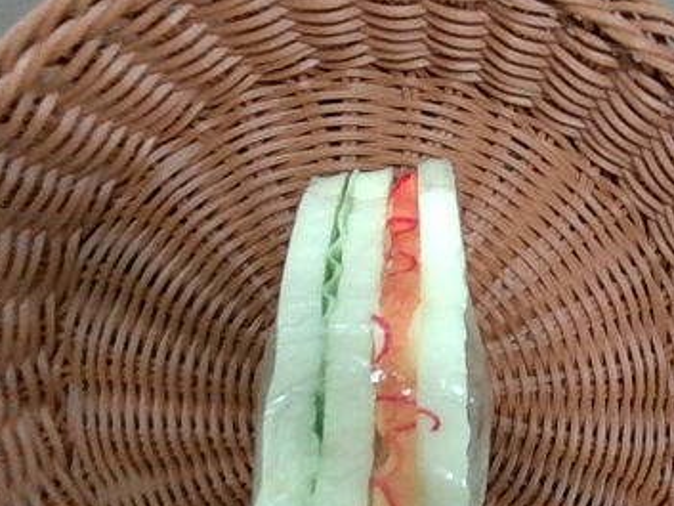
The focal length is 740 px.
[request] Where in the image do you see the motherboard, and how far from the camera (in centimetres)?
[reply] I can't find the motherboard in this picture.
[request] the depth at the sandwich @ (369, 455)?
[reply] 16.6 centimeters.
